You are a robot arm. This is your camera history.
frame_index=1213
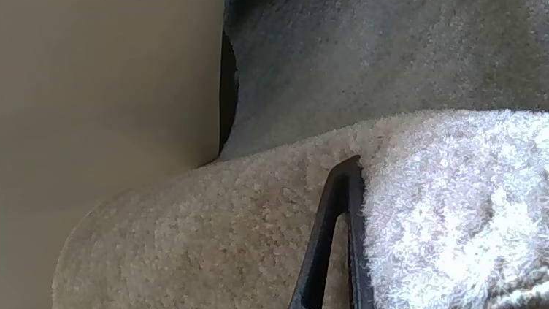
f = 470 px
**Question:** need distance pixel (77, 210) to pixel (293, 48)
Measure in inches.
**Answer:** 9.1

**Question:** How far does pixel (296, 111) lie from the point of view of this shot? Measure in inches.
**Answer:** 19.2

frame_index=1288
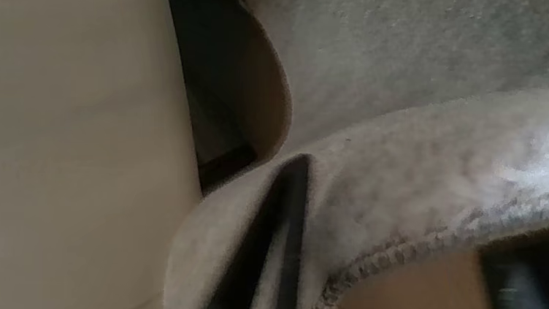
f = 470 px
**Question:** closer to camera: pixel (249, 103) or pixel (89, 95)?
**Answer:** pixel (89, 95)

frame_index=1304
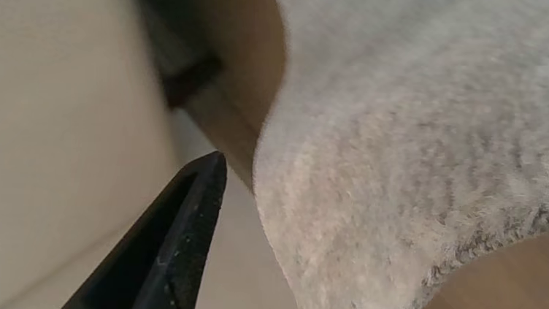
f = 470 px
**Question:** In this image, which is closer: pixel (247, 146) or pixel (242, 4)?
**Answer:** pixel (242, 4)

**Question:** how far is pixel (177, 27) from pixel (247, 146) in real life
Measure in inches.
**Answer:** 9.3

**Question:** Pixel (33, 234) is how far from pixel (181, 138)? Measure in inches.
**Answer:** 11.3

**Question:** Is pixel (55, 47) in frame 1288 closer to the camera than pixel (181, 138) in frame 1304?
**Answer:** Yep.

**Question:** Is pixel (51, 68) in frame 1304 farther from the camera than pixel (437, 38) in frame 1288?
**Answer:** Yep.

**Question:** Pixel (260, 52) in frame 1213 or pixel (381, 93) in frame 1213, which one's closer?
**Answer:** pixel (381, 93) in frame 1213

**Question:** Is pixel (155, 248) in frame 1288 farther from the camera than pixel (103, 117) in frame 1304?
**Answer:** Yep.

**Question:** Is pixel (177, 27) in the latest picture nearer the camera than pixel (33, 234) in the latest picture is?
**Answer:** Nope.

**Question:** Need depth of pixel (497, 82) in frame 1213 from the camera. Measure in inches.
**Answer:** 10.4

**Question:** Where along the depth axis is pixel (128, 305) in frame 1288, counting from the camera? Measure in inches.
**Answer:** 28.2

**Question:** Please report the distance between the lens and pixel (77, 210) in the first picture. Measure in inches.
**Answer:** 15.0

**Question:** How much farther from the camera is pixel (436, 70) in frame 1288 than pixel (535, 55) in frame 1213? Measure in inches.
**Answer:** 1.4

